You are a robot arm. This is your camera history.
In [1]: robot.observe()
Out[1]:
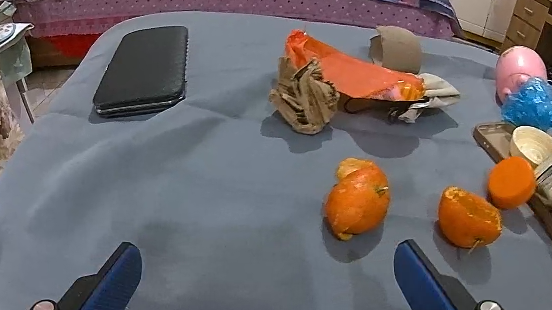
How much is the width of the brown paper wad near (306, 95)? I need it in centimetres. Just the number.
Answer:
5.1
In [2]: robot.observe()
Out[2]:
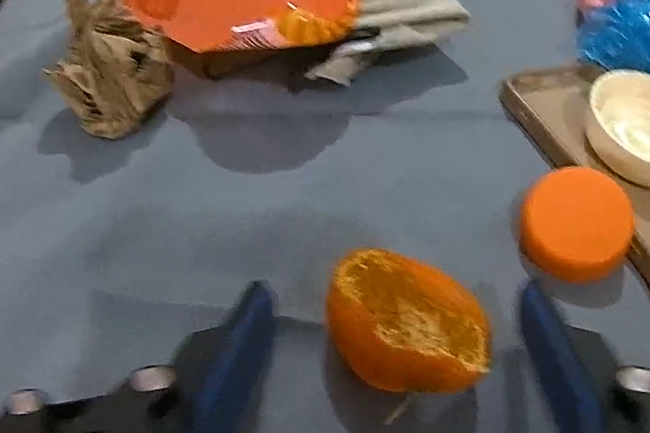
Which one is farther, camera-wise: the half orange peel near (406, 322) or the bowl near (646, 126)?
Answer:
bowl
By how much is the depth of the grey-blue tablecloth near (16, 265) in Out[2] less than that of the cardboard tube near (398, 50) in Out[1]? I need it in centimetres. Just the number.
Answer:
17.6
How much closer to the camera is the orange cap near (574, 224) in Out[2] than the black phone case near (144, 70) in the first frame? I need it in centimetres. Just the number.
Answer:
11.6
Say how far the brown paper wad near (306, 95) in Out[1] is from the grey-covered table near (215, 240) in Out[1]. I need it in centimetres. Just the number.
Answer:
11.7
